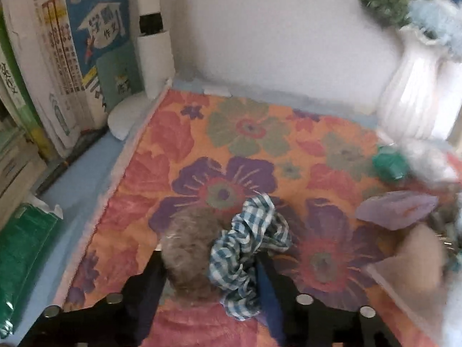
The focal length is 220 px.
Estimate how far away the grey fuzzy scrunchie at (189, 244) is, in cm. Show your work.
True size ≈ 5.3 cm
Edge pixels: (189, 304), (192, 206)
Size in pixels = √((192 - 189)² + (304 - 206)²) = 98 px
Depth = focal length × true size / size in pixels = 220 × 5.3 / 98 = 11.9 cm
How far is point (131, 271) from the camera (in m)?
0.138
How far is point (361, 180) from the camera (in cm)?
18.2
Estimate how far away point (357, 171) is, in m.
0.190
